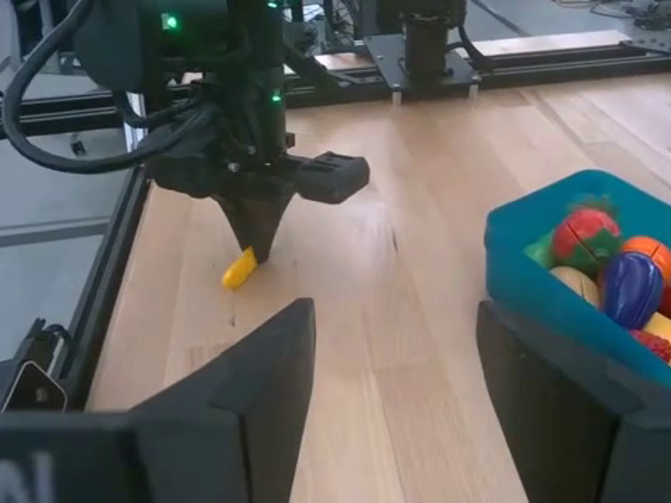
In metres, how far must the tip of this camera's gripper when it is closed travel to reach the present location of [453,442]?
0.20

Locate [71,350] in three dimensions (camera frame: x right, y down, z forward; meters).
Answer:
(-0.193, 0.072, 0.344)

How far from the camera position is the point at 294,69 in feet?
1.97

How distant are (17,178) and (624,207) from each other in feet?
8.99

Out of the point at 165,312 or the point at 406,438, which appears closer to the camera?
the point at 406,438

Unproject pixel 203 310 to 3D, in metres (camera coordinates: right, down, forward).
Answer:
(-0.105, 0.047, 0.370)

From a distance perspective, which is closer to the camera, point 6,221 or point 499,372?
point 499,372

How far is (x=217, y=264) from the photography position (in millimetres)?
409

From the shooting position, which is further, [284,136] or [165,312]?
[165,312]

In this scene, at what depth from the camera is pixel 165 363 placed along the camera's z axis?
335mm

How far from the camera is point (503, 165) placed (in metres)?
0.49

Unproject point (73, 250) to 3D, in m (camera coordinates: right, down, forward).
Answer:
(-1.062, -0.003, 1.902)

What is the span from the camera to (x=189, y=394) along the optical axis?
0.06m

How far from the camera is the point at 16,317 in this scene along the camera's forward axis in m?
1.65

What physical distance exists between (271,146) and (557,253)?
219 mm

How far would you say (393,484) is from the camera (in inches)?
10.23

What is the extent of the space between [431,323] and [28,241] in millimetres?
2126

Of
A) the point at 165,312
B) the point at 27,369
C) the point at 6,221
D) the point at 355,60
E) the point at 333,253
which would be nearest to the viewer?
the point at 27,369

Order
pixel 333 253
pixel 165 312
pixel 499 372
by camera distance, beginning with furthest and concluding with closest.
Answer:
pixel 333 253, pixel 165 312, pixel 499 372

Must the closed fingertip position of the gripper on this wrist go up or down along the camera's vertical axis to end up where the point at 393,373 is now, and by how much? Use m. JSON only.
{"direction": "down", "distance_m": 0.066}

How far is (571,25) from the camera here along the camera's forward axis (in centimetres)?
352.4

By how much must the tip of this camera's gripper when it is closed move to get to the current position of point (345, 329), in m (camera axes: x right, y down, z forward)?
(-0.008, 0.040, 0.236)

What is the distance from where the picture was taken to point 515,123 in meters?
0.56

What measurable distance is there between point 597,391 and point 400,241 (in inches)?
13.95

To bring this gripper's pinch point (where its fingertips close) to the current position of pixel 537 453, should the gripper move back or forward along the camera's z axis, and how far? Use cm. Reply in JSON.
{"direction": "back", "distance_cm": 3.1}

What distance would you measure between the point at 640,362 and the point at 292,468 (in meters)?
0.24
